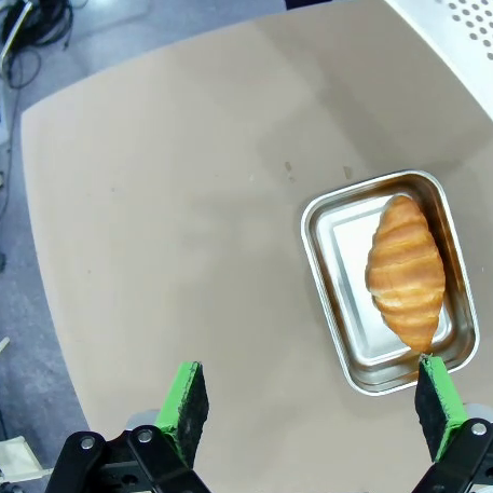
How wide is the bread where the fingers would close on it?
about 2.8 in
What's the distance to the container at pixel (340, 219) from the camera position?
about 14.5 in
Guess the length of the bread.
about 4.8 in
